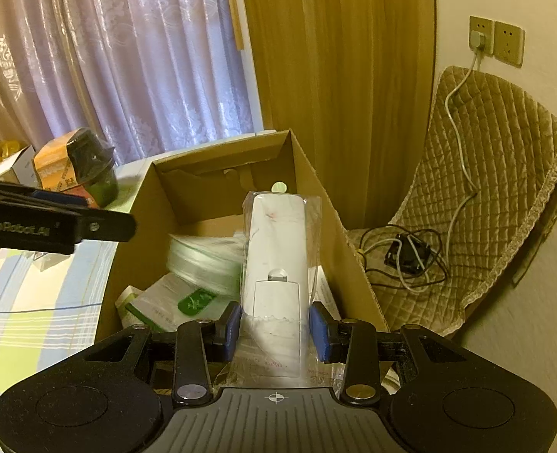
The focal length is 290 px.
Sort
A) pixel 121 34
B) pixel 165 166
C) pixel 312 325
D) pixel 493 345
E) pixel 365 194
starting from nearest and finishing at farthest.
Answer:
pixel 312 325
pixel 165 166
pixel 493 345
pixel 365 194
pixel 121 34

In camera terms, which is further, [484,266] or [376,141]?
[376,141]

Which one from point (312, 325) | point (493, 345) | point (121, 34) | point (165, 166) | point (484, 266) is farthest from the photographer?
point (121, 34)

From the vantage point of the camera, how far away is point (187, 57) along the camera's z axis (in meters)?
1.226

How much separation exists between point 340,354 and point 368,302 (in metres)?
0.105

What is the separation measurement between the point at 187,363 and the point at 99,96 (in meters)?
1.655

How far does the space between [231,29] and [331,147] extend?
35.92 inches

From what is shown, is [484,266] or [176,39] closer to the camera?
[484,266]

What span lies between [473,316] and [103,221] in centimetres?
89.3

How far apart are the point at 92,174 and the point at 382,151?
763 mm

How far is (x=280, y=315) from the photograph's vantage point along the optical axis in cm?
13.3

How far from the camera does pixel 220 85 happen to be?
53.40 inches

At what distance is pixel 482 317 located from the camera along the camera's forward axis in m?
0.633

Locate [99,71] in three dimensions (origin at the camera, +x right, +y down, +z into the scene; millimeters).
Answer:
(-938, -828, 1145)

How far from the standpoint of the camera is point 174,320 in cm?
21.3

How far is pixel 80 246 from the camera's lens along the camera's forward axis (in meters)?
0.471

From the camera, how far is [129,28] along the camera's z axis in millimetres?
1057

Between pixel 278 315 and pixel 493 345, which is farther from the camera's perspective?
pixel 493 345

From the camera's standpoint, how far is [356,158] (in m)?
0.813

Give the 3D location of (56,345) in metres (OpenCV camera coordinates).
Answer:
(-0.333, 0.173, 0.310)

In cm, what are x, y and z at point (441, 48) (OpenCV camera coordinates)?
(43.8, -48.8, 57.7)

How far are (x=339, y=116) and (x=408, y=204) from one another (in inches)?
13.32

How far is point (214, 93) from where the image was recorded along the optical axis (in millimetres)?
1376
